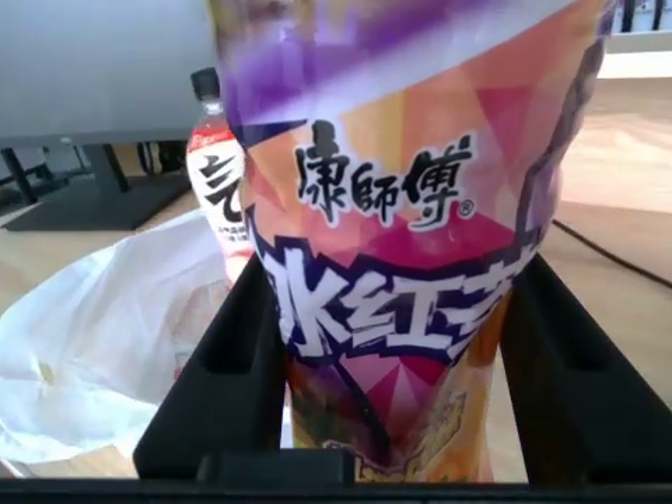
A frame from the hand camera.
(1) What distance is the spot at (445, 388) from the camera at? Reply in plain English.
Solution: I'd say 9.1 centimeters.
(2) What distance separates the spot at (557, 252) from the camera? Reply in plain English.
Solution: It's about 45.3 centimeters away.
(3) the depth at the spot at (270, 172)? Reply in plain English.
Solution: Maybe 7.0 centimeters.
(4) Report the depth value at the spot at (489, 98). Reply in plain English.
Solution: It's about 5.9 centimeters away.
